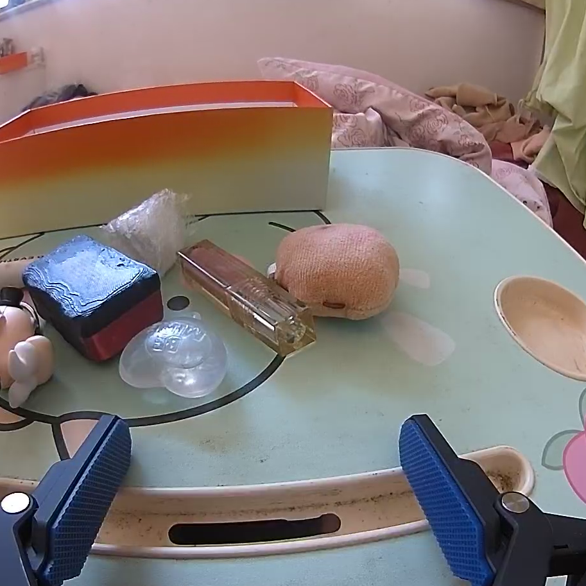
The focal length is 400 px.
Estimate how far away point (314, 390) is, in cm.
13.8
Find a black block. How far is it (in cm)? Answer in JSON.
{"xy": [95, 291], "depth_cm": 13.6}
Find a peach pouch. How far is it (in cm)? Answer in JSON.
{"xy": [339, 278], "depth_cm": 14.5}
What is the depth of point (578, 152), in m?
0.501
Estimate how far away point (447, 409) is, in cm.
13.0
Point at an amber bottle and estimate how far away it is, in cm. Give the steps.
Pixel: (246, 294)
Edge pixels: (231, 317), (264, 275)
Size in the image = sqrt((264 - 231)^2 + (317 - 275)^2) = 53 px
Actual size: about 2.2 cm
Distance = focal length * actual size / size in the image = 400 * 2.2 / 53 = 16.6 cm
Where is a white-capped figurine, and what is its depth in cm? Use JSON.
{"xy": [6, 339], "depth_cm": 11.8}
